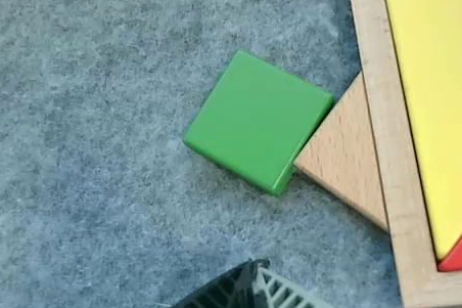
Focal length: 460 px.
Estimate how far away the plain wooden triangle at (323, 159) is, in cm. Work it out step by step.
Real size ≈ 2.4 cm
Endpoints: (294, 164), (374, 151)
Size in pixels = √((374 − 294)² + (164 − 151)²) = 81 px
Distance from the camera = focal length × real size / size in pixels = 460 × 2.4 / 81 = 13.6 cm
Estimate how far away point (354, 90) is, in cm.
14.1
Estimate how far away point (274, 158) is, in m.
0.14
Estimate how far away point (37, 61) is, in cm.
18.7
